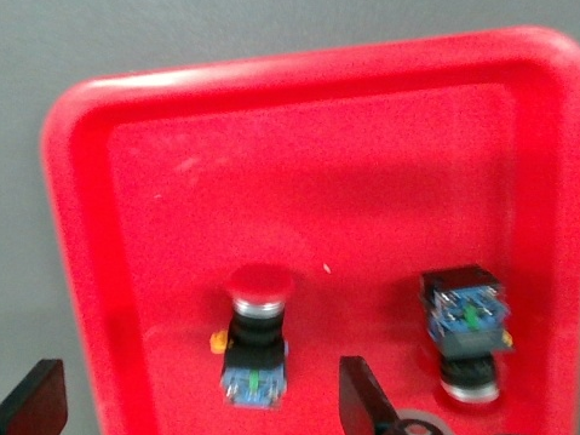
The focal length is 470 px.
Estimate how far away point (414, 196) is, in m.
0.26
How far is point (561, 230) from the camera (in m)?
0.23
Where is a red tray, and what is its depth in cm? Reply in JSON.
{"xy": [363, 169], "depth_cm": 25.3}
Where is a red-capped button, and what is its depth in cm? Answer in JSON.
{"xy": [256, 284], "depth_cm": 26.0}
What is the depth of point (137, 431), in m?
0.29
